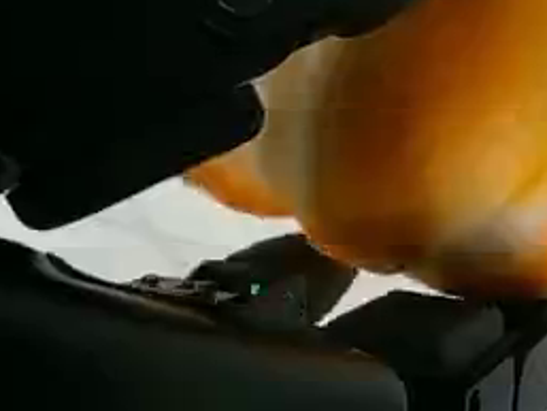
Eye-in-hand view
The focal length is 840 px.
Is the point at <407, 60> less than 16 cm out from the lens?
Yep
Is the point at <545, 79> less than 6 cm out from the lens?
Nope
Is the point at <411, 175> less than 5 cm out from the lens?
Nope
